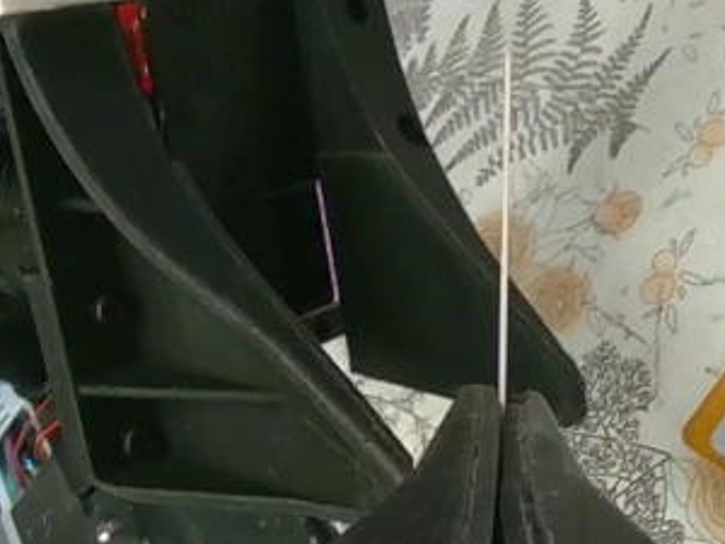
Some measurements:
distance from camera to the spot at (711, 13) in m? approximately 0.381 m
Between the spot at (187, 42) and the spot at (95, 506), what's the distance in m? approximately 0.312 m
What's the spatial distance between the spot at (677, 25) and the spot at (561, 359) in m? approximately 0.213 m
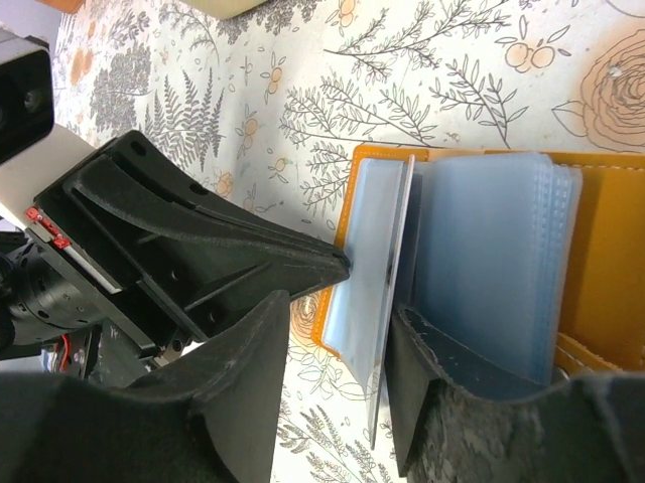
distance from camera to the spot at (246, 395) in m? approximately 0.079 m
Between the spot at (156, 107) and the spot at (246, 395), what's the distance in m? approximately 0.363 m
What's the spatial distance between the spot at (254, 218) and the spot at (236, 362) in m? approximately 0.129 m
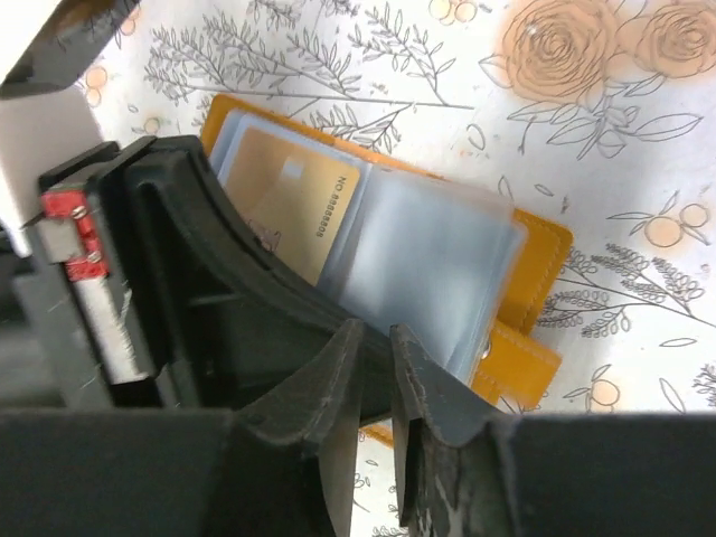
distance from camera to the spot at (52, 257) in m? approximately 0.104 m
Between the spot at (280, 282) and the spot at (611, 312), what's the distance in m? approximately 0.116 m
What's the spatial distance between the spot at (464, 252) and the spot at (245, 314) in m? approximately 0.079 m
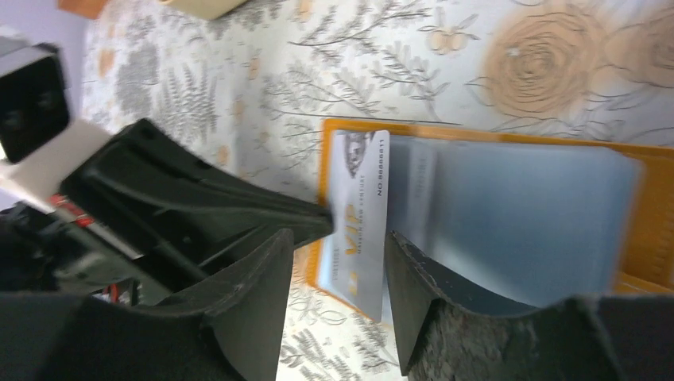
distance from camera to the spot at (149, 227) in m? approximately 0.178 m
Between the spot at (141, 167) and the spot at (324, 18), what's the distance in m? approximately 0.137 m
What's the spatial distance between the spot at (238, 103) and the spot at (413, 98) in m? approximately 0.158 m
